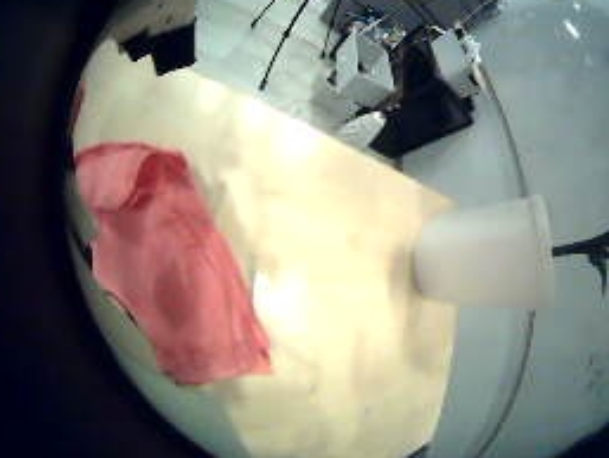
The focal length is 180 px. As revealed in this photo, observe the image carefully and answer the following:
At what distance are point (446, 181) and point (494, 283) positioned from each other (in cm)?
88.6

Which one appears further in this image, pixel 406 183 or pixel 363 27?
pixel 363 27

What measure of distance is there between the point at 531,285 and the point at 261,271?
299 millimetres

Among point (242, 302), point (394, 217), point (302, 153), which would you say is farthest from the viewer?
point (394, 217)

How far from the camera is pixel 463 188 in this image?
64.5 centimetres

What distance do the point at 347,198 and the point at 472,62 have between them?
2.776ft

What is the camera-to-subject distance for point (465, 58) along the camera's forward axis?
0.281 m

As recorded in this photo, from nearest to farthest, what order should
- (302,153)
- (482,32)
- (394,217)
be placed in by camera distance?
(302,153) → (394,217) → (482,32)

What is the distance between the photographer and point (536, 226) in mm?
84

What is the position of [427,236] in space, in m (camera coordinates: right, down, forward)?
(0.192, 0.021, 0.243)

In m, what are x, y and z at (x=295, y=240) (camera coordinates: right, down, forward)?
(-0.010, 0.013, 0.208)

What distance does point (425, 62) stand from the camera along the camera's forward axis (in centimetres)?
59.8

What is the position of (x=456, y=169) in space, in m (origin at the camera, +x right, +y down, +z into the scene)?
(0.804, -0.293, 0.681)

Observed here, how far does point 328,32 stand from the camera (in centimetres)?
75.2

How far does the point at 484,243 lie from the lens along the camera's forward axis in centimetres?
14.8

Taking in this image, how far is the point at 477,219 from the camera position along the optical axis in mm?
169

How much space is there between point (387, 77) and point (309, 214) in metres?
1.060

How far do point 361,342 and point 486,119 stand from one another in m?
1.134

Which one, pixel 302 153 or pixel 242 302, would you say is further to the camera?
pixel 302 153

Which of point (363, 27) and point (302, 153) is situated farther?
point (363, 27)

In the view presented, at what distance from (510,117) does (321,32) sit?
1.686 metres

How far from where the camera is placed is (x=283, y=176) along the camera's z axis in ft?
0.672

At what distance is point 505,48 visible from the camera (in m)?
0.186
